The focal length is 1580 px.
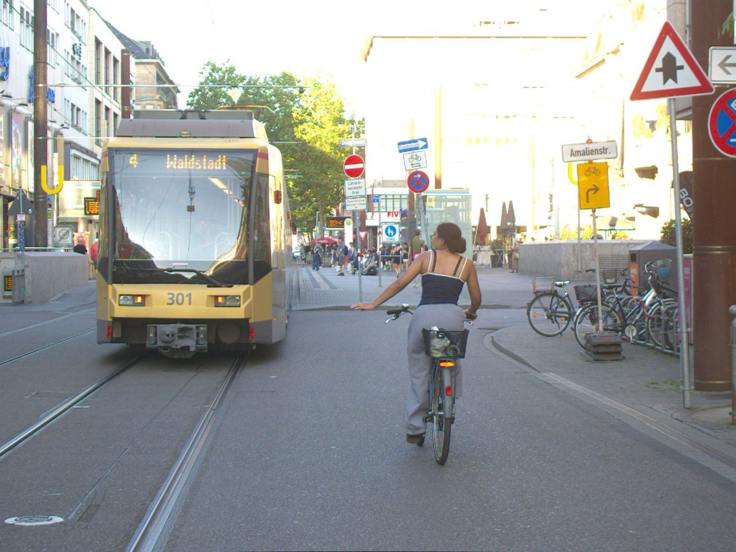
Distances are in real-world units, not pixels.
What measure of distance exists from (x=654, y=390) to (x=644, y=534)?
894 centimetres

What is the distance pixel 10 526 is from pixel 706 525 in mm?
3918

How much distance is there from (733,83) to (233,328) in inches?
345

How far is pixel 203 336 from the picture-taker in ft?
63.2

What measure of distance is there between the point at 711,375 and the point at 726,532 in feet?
26.7

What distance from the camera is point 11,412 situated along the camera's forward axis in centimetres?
1477

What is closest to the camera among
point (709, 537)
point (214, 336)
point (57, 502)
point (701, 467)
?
point (709, 537)

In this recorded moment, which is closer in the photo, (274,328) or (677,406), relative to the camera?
(677,406)

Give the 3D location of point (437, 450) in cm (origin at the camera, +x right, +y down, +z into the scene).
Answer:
(50, 125, 1144)

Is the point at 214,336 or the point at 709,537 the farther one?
the point at 214,336

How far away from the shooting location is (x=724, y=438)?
13083mm

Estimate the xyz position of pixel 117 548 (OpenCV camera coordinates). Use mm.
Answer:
(-1300, 1403, 8174)

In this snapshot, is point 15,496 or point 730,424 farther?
point 730,424

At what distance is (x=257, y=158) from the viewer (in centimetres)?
2025

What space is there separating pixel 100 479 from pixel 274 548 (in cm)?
267

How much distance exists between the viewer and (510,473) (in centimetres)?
1097

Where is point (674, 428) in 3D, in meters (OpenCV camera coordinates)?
(2.70, 1.33, 13.92)

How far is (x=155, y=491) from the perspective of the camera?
10.0 meters

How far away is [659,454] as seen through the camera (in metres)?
12.1

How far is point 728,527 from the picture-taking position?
8.94 metres

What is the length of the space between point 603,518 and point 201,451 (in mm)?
4073

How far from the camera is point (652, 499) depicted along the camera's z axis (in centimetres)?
1005

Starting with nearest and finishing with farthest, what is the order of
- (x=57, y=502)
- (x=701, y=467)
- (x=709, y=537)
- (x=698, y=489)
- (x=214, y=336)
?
(x=709, y=537), (x=57, y=502), (x=698, y=489), (x=701, y=467), (x=214, y=336)
